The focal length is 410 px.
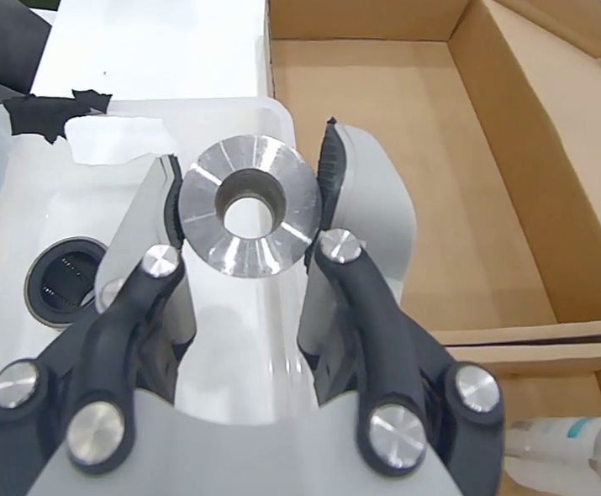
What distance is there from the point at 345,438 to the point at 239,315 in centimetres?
24.1

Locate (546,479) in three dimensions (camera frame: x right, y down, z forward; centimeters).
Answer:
(13.1, 12.3, 24.4)

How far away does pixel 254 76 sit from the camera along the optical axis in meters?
0.380

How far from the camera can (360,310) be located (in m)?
0.082

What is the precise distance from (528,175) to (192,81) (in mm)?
314

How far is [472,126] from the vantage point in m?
0.382

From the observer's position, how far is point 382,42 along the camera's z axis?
1.345 feet

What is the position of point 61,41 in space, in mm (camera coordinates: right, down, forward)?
(-252, -210, 365)

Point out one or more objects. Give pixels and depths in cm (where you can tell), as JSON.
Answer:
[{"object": "black bearing", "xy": [63, 282], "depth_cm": 22.8}, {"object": "metal ring", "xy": [250, 217]}]

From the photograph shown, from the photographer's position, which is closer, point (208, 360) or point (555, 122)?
point (208, 360)

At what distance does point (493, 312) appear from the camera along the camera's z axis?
0.321 m

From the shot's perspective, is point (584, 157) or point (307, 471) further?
point (584, 157)

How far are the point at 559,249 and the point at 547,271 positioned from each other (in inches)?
0.83

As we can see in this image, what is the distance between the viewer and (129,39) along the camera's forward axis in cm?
37.8

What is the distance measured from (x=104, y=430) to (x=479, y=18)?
44.6 centimetres

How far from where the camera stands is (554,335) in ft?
0.822

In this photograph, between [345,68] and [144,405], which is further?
[345,68]

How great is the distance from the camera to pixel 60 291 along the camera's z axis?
0.226m
